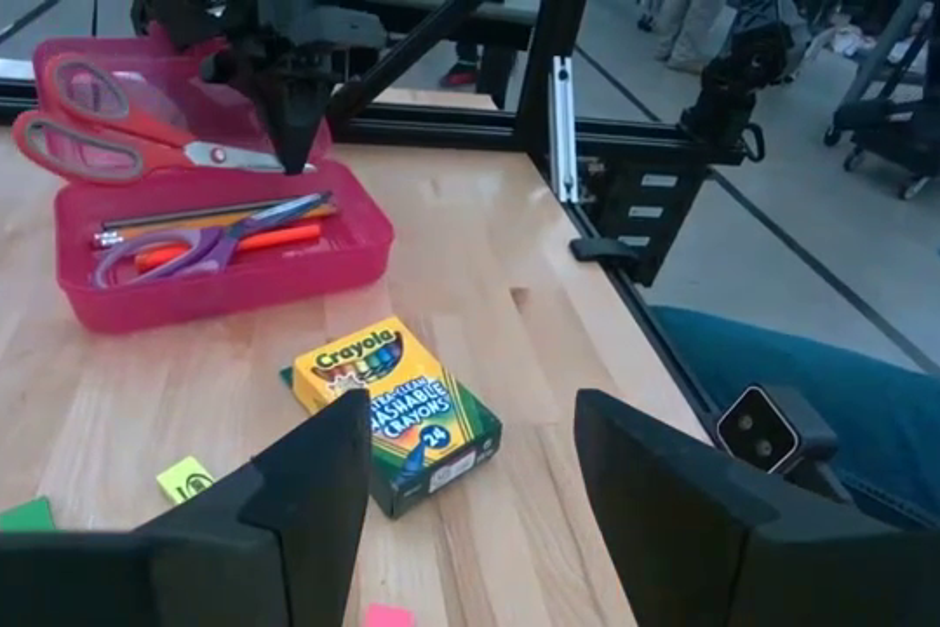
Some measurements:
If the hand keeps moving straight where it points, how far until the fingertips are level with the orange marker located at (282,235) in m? 0.332 meters forward.
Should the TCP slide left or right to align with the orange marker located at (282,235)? From what I can see, left.
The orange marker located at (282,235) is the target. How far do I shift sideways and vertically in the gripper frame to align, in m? You'd move 0.121 meters left and 0.033 meters down.
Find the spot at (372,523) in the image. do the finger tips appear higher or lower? The finger tips are higher in the image.
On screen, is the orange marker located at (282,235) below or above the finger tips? The orange marker located at (282,235) appears above the finger tips in the image.
